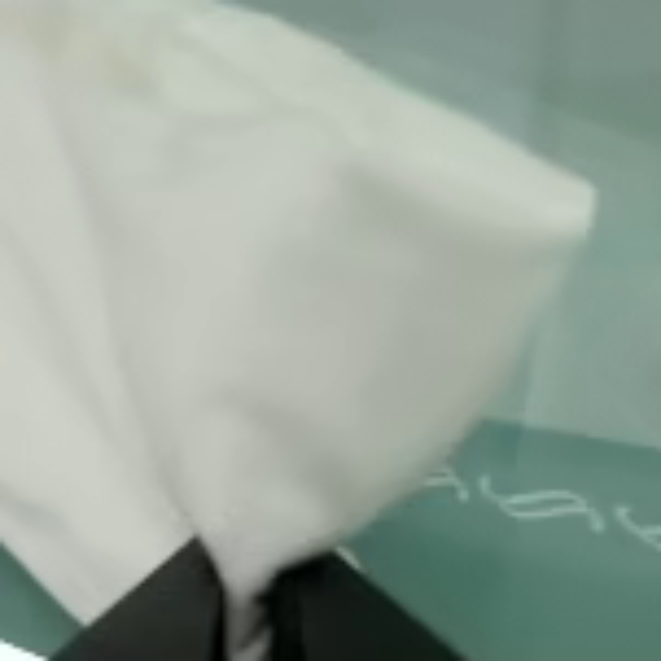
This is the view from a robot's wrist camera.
dist point 623,277 to point 645,94 (cm) ... 3.9
point 597,32 distance to camera (cm) ... 21.5
point 606,365 distance from lens (cm) ... 23.2
